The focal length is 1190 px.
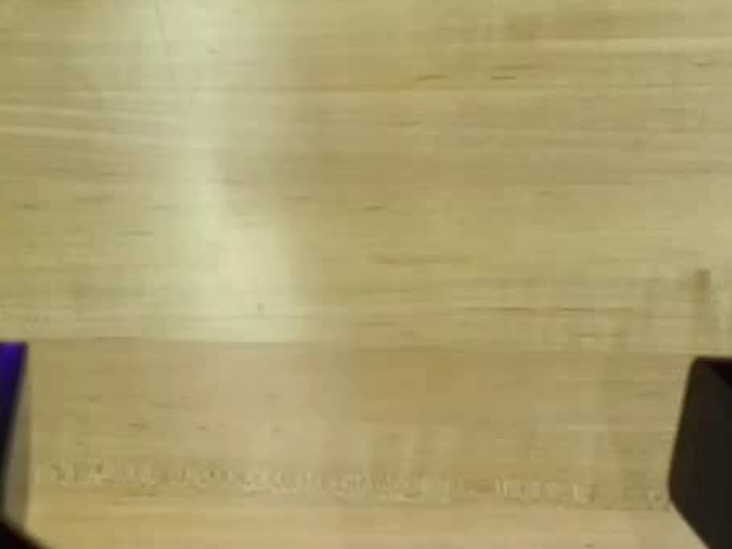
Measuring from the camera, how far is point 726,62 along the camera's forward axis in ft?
1.277

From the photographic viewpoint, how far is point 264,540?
410 mm

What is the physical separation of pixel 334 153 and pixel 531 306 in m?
0.081

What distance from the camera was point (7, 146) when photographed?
1.283 ft

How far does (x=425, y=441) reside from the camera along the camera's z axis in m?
0.406

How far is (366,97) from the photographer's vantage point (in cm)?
39.0

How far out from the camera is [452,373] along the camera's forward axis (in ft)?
1.321

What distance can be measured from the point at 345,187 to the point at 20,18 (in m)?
0.123

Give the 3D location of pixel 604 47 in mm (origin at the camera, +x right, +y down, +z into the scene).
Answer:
(72, -70, 388)

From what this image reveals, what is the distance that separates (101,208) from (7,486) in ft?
0.910

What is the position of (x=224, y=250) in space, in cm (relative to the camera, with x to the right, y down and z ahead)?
(-4.7, -0.8, 39.7)

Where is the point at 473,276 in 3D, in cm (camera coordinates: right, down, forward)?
(3.4, 0.0, 39.9)

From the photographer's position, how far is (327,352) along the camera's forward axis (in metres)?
0.402

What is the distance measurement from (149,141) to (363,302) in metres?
0.089

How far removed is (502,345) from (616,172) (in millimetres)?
65

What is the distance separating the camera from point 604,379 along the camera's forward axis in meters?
0.403

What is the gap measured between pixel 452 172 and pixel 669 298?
0.078 m

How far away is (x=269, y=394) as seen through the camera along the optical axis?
404 millimetres
